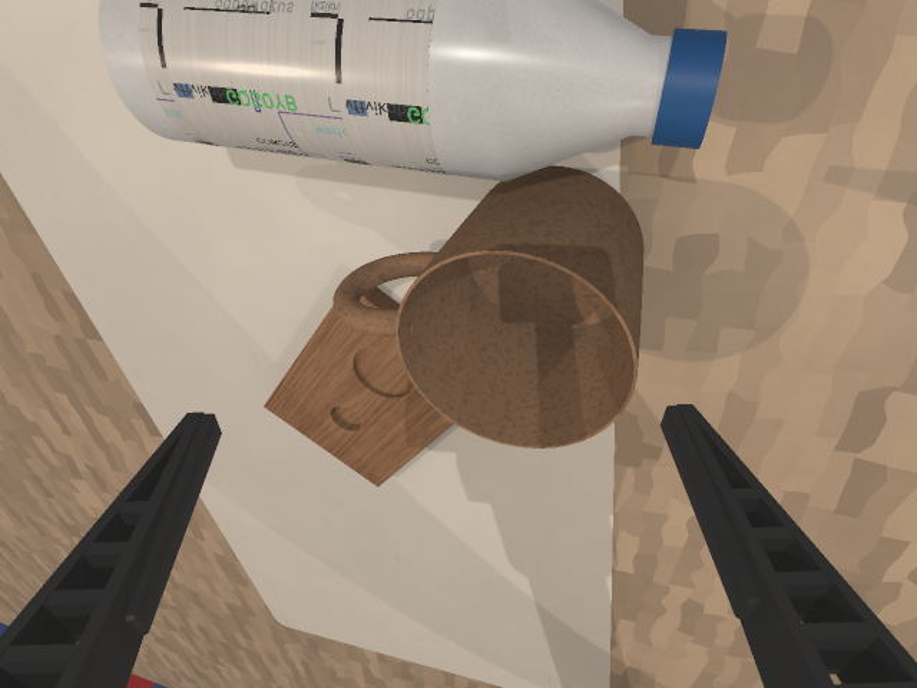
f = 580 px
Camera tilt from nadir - 42 degrees
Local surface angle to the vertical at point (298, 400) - 90 degrees
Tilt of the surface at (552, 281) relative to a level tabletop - 0 degrees
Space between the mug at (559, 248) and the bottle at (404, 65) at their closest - 0.007 m
